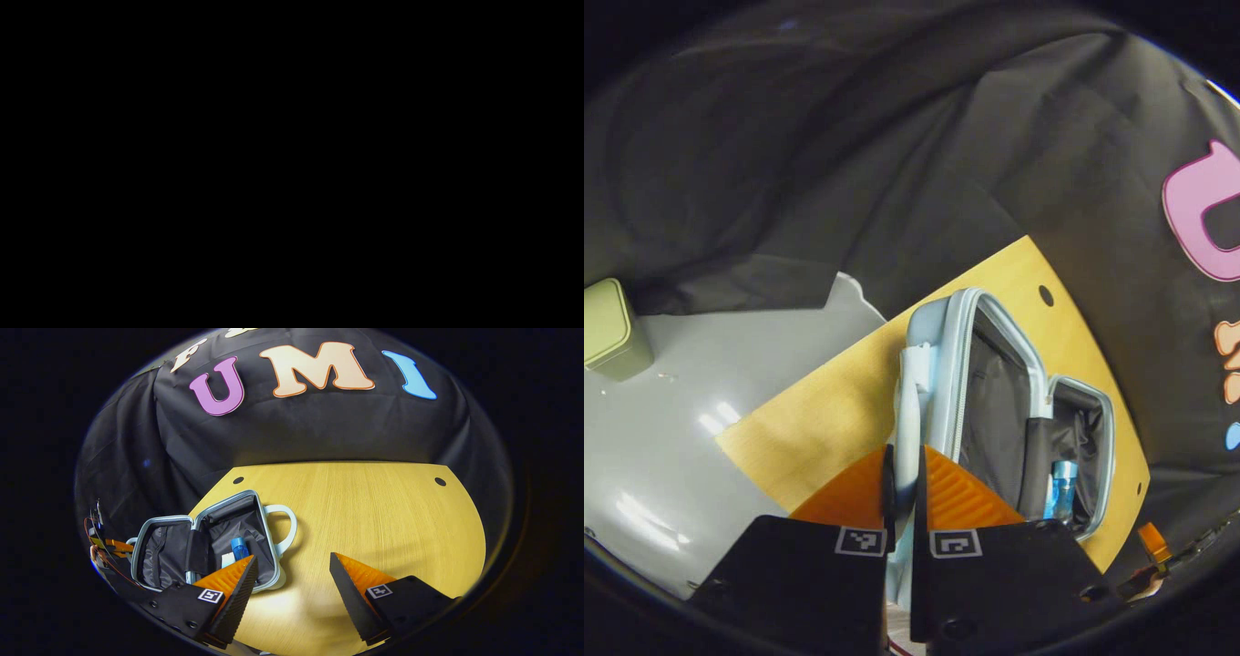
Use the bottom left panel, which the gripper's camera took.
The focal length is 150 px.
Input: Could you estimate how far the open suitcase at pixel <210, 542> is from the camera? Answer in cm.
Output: 37.5 cm.
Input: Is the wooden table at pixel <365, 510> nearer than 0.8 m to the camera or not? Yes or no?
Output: Yes.
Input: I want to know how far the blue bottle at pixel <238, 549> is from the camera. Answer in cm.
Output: 33.2 cm.
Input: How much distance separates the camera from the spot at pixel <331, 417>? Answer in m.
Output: 0.466 m.
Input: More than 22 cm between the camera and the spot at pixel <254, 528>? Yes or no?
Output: Yes.
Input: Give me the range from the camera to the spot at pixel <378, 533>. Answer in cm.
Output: 31.8 cm.
